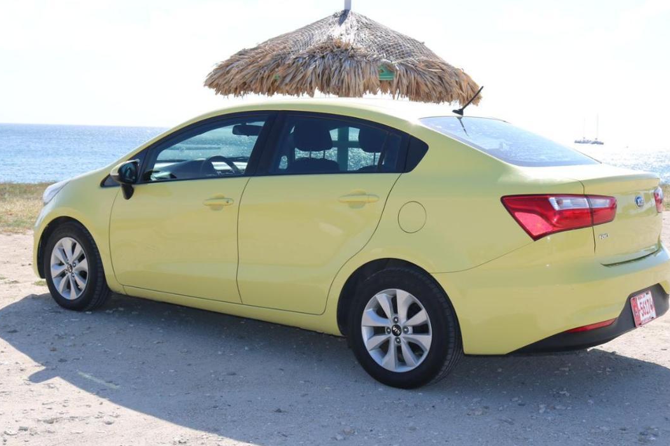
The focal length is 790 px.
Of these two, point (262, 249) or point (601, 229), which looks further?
point (262, 249)

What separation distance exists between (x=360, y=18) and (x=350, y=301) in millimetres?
7564

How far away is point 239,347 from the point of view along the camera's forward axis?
5.36m

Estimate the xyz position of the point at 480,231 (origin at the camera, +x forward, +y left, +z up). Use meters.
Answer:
(4.07, -0.75, -0.04)

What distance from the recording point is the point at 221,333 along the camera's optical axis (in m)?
5.72

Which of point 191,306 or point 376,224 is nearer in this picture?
point 376,224

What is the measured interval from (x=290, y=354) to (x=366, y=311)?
98 cm

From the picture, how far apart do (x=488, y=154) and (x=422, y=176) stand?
1.23ft

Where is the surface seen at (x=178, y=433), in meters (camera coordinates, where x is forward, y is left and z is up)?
(3.86, 0.76, -1.03)

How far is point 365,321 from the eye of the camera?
4.46 meters

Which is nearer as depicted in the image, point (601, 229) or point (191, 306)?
point (601, 229)

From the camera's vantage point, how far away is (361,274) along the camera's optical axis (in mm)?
4515

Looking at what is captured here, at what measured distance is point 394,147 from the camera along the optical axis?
177 inches

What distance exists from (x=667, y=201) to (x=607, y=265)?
39.1 feet

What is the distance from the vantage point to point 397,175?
14.5 feet

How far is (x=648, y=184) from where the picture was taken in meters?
4.43

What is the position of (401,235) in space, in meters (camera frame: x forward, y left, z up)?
(4.29, -0.36, -0.07)

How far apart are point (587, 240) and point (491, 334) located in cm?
69

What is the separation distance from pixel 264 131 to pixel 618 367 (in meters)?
2.71

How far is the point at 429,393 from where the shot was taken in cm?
442

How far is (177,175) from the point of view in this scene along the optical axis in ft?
18.0
